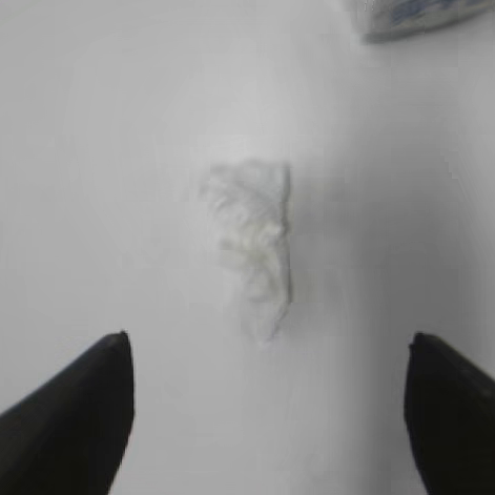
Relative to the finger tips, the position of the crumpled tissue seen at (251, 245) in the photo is higher.
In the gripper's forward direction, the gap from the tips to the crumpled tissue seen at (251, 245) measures 5.5 inches.
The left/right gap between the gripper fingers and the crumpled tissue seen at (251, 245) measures 0.2 inches left.
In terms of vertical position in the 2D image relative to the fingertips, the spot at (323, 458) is further down.
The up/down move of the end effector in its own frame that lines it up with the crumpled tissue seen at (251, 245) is 1.0 inches down.
